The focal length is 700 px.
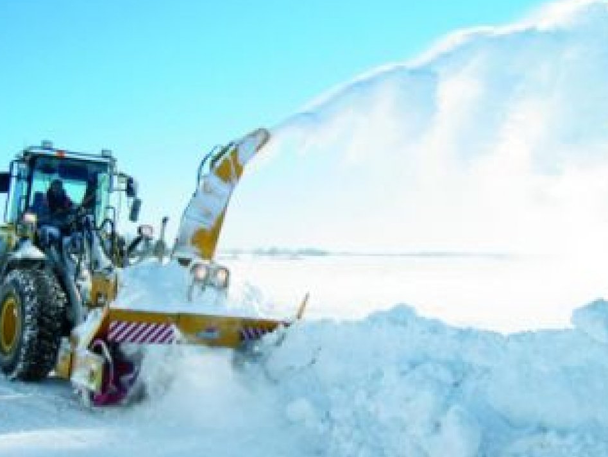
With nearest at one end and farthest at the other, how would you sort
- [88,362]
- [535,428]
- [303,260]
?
1. [535,428]
2. [88,362]
3. [303,260]

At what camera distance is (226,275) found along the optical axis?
664cm

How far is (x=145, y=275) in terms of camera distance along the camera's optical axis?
6278 millimetres

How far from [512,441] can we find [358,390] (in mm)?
1263

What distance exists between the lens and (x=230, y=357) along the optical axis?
623 centimetres

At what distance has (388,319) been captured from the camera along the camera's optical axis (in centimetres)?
640

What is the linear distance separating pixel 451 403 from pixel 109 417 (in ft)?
9.14

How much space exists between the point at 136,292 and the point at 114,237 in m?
2.28

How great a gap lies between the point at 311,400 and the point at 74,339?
222 cm

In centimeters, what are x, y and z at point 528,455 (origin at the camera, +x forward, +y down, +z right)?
(411, 136, 135)

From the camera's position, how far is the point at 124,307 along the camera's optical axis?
5.87 m

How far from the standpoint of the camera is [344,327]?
600 cm

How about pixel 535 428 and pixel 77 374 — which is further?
pixel 77 374

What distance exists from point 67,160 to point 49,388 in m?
2.95

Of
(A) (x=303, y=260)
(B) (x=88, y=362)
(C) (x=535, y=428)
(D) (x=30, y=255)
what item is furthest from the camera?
(A) (x=303, y=260)

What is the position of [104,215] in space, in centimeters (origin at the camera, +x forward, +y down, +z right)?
(851, -15, -237)

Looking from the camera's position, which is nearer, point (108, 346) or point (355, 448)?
point (355, 448)

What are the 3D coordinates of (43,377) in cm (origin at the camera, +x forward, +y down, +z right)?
(692, 144, -253)

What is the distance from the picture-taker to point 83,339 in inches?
238

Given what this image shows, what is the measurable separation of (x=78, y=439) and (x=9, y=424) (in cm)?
73

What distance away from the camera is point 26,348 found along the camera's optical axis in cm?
670

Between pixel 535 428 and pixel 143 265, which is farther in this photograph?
pixel 143 265

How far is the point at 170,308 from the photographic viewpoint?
239 inches
